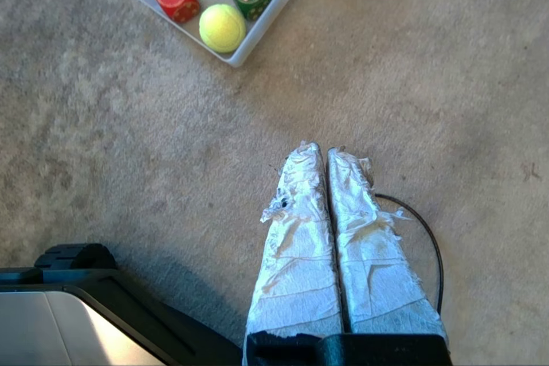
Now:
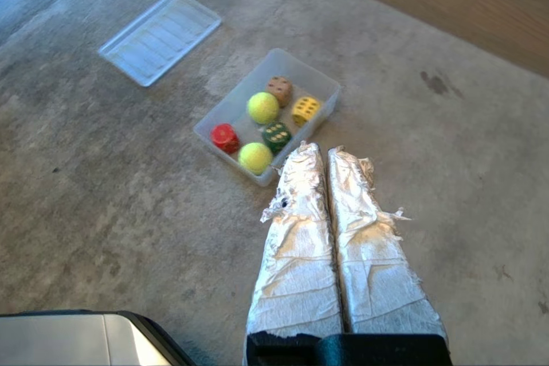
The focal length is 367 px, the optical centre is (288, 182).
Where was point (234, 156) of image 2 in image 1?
[193, 26]
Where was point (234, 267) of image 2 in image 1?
[208, 174]
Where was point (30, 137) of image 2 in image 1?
out of view
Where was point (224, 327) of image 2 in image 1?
[204, 242]
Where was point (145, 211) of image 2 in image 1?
[87, 106]
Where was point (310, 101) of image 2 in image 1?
out of view
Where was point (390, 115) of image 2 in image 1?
out of view
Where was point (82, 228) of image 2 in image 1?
[12, 131]
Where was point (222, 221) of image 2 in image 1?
[187, 116]
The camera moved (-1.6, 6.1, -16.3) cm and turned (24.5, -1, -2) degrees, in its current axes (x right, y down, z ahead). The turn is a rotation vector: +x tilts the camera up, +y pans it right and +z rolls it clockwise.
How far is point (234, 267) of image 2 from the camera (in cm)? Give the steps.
Match in image 1: (208, 174)
Lens distortion: small
With the camera's turn undone = (208, 174) rotated by (-24.5, 1, 2) degrees = (206, 336)
Disparity in y = 336 - 267 = 69 px
Pixels from centre = 336 - 182 = 154 px
Depth = (focal length * move down - pixels from centre * move ahead) / disparity = (367 * 6.1 - 154 * (-16.3)) / 69 = (2238.7 - (-2510.2)) / 69 = 4748.9 / 69 = 68.8 cm
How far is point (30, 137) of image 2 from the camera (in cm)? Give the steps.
Match in image 1: out of view, so can't triangulate
Depth by eye: about 83.3 cm
